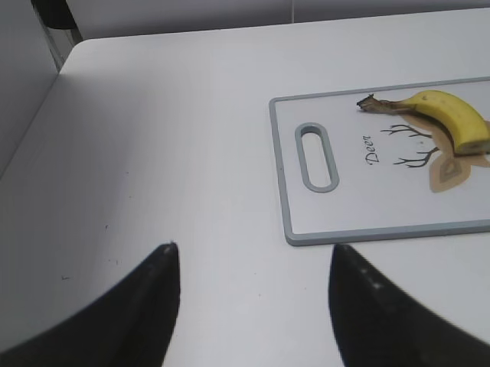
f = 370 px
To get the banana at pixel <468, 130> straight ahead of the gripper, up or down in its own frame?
down
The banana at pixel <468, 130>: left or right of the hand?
right
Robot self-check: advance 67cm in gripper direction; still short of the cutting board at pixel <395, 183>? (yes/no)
no
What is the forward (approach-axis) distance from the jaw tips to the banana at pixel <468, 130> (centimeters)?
30.5cm
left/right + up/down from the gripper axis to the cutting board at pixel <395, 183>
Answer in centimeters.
right by 15.7cm; down by 8.3cm
